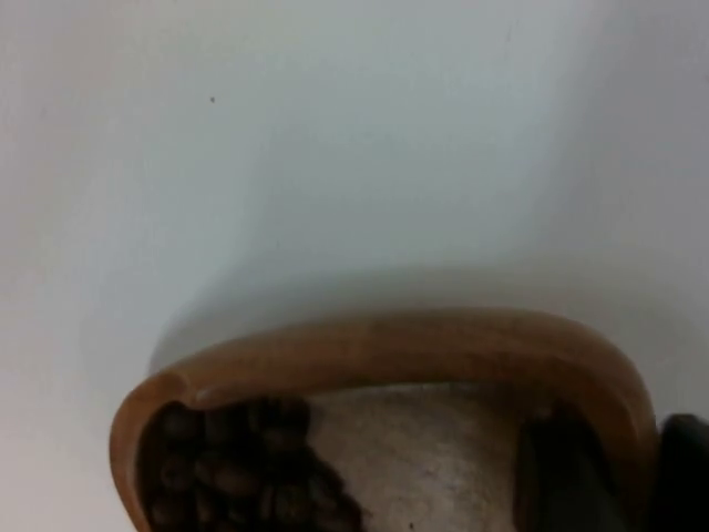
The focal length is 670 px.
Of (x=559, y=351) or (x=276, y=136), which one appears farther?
(x=276, y=136)

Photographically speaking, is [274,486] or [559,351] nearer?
[559,351]

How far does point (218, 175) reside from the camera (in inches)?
5.31

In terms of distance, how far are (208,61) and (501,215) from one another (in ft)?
0.210

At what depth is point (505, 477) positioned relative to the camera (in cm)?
12.8

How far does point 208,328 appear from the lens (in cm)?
13.9

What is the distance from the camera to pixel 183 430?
0.126 meters

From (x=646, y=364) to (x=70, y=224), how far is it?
0.117 meters

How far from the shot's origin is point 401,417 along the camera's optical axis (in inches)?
5.07

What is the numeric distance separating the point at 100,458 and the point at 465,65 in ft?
0.363

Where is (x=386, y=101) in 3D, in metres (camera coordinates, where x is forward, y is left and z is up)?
(0.128, -0.006, 0.035)

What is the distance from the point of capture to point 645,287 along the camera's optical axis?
12.5 cm

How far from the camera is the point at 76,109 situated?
13.8cm

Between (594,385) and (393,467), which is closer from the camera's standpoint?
(594,385)

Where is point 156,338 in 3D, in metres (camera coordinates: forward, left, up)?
(0.142, 0.041, -0.011)

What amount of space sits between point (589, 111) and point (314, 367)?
2.66 inches

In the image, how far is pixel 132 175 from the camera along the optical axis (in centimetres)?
13.8

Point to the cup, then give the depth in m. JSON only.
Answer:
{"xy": [388, 345], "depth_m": 0.112}
